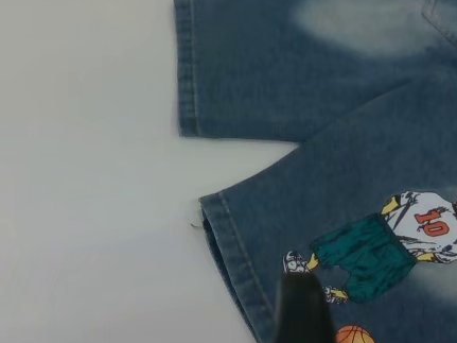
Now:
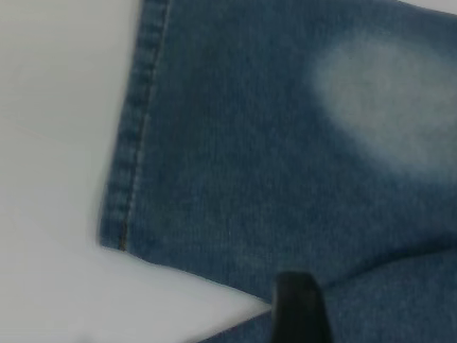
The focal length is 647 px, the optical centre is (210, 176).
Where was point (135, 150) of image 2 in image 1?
[190, 83]
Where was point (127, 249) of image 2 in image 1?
[199, 131]
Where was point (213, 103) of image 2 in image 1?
[233, 45]
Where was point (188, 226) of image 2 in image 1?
[234, 110]
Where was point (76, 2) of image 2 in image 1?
[134, 21]
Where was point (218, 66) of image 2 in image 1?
[231, 26]
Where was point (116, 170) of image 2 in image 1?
[181, 95]
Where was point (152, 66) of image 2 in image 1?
[189, 40]
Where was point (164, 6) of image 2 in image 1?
[189, 9]
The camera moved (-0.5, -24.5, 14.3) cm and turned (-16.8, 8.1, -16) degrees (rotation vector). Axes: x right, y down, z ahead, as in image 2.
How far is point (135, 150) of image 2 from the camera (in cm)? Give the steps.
In image 1: (190, 83)
Lens distortion: small
Corrected for the turn = (190, 83) rotated by (16.8, -8.1, 16) degrees = (150, -141)
Disparity in y = -141 - 150 = -291 px
Pixels from centre = -141 - 176 = -317 px
Depth = (focal length * move down - pixels from centre * move ahead) / disparity = (647 * (-24.5) - (-317) * 14.3) / (-291) = (-15851.5 - (-4533.1)) / (-291) = -11318.4 / (-291) = 38.9 cm
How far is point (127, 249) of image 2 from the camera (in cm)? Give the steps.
In image 1: (199, 131)
Lens distortion: small
Corrected for the turn = (199, 131) rotated by (16.8, -8.1, 16) degrees = (145, -84)
Disparity in y = -84 - 249 = -333 px
Pixels from centre = -84 - 176 = -260 px
Depth = (focal length * move down - pixels from centre * move ahead) / disparity = (647 * (-24.5) - (-260) * 14.3) / (-333) = (-15851.5 - (-3718)) / (-333) = -12133.5 / (-333) = 36.4 cm
